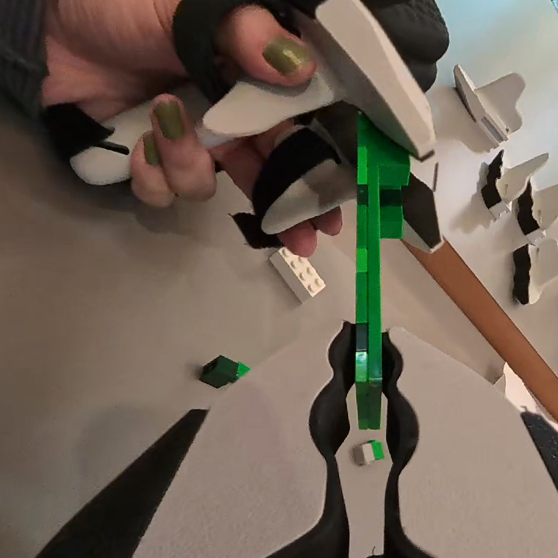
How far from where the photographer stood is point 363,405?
0.389ft

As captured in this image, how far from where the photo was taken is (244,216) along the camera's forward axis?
0.802 ft

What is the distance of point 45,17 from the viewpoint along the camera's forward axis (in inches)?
8.80

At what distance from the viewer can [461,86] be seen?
0.512 meters

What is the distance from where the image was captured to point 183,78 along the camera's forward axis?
22.4cm

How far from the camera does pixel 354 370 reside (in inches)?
4.72

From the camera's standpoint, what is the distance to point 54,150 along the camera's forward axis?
0.246 meters

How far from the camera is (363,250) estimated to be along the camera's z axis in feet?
0.441

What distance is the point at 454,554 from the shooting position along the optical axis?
59 millimetres
